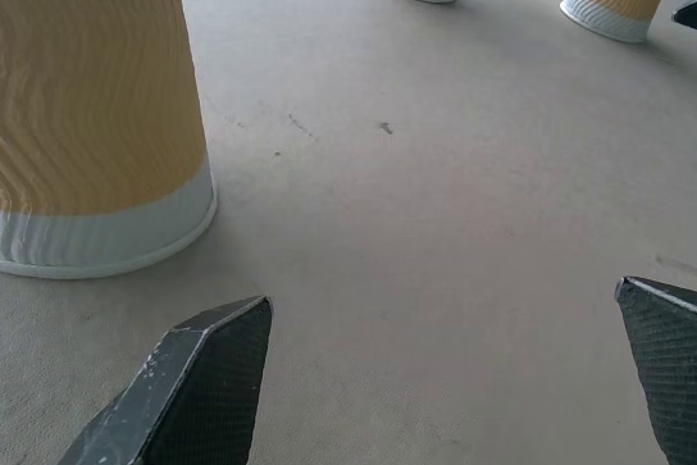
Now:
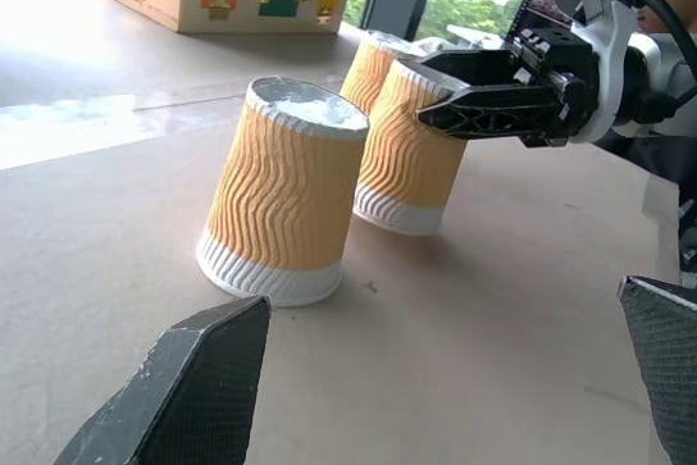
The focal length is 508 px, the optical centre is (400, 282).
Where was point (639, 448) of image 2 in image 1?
out of view
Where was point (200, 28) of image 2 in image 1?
out of view
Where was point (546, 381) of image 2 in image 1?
[599, 244]
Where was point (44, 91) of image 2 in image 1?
out of view
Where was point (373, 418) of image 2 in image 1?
[355, 266]
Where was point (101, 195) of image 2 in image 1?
hidden
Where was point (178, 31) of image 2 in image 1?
out of view
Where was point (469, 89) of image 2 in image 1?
out of view
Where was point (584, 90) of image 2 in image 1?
out of view
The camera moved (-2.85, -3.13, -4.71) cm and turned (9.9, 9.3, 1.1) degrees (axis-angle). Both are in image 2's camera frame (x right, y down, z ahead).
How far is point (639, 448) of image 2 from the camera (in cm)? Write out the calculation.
Same point in image 1: out of view, so can't triangulate
Estimated depth ≈ 23.8 cm
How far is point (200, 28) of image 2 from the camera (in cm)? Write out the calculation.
Same point in image 1: out of view, so can't triangulate
Estimated depth ≈ 51.1 cm
